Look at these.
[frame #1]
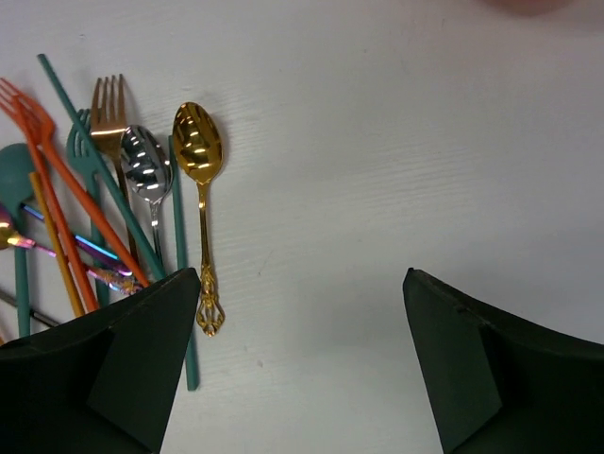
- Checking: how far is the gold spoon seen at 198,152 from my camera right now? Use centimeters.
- The depth is 24.3 centimeters.
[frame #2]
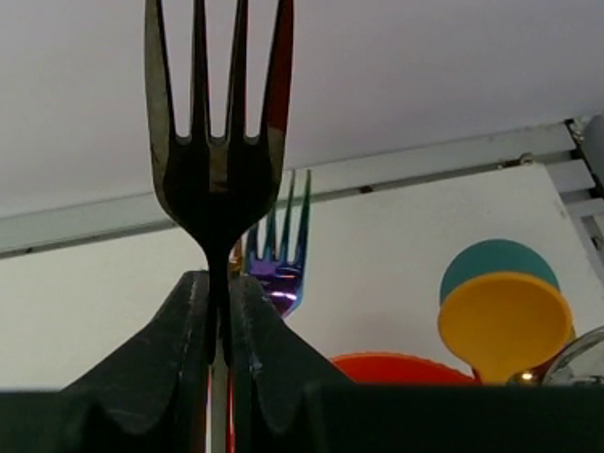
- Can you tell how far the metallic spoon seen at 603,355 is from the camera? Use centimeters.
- That's 21.1 centimeters.
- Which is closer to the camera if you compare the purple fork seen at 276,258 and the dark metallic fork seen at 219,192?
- The dark metallic fork, by the look of it.
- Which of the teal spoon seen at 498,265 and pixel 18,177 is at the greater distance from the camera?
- Pixel 18,177, by depth.
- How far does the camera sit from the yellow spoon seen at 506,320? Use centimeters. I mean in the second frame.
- The depth is 21.4 centimeters.
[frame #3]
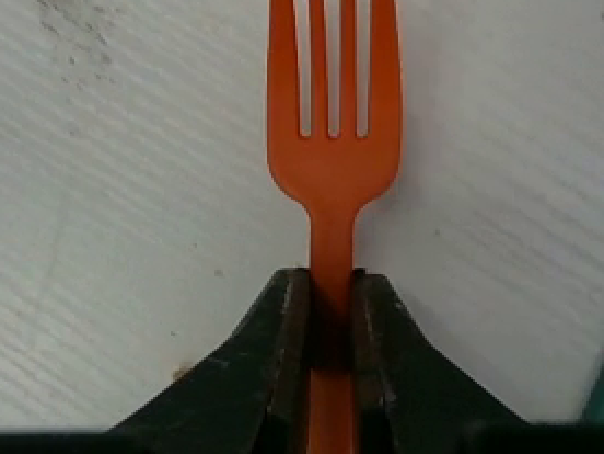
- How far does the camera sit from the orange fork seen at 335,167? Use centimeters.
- 14.4 centimeters.
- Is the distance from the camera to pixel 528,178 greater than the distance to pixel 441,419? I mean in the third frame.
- yes
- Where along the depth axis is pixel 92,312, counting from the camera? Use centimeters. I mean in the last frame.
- Pixel 92,312 sits about 16.7 centimeters away.
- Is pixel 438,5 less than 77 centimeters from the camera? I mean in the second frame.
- yes
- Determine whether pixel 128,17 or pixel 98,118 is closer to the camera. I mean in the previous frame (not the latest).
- Pixel 128,17, it seems.
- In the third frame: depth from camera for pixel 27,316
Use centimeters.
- Maybe 16.8 centimeters.
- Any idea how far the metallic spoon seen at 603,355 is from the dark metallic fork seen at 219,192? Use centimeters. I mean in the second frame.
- Approximately 14.2 centimeters.
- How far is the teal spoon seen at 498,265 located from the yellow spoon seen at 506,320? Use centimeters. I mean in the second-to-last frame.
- Best guess: 1.8 centimeters.
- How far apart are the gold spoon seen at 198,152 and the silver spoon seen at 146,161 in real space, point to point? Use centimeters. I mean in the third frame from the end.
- Roughly 3.6 centimeters.
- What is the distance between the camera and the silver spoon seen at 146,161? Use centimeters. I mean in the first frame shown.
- Roughly 24.5 centimeters from the viewpoint.
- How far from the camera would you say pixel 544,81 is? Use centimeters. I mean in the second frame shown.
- 39.9 centimeters or so.
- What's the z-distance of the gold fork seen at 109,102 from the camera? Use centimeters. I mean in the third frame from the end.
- 25.9 centimeters, roughly.
